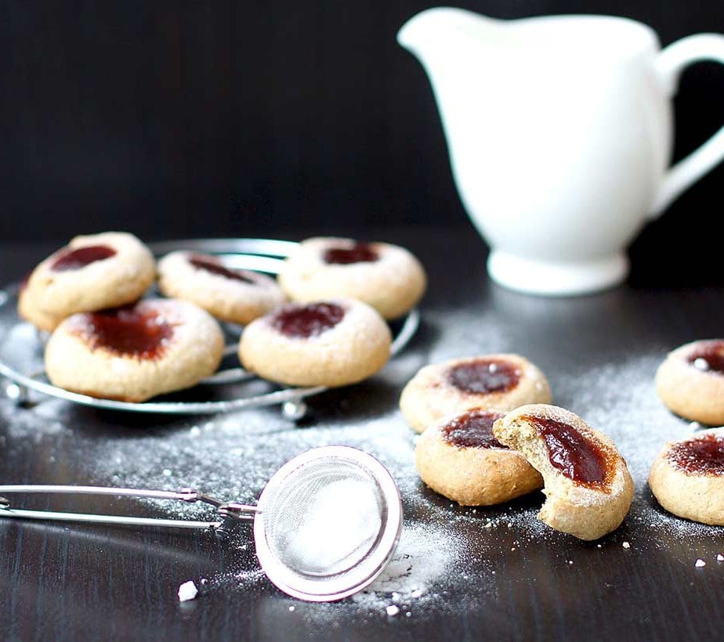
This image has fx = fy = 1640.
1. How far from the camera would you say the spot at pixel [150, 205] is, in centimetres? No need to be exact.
82
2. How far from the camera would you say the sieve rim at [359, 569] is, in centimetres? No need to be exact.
50
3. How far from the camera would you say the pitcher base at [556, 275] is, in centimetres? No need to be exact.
72
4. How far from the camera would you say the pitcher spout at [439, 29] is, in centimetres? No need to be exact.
68
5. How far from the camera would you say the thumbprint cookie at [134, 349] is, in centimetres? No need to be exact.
61
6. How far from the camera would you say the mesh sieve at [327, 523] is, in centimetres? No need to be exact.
51
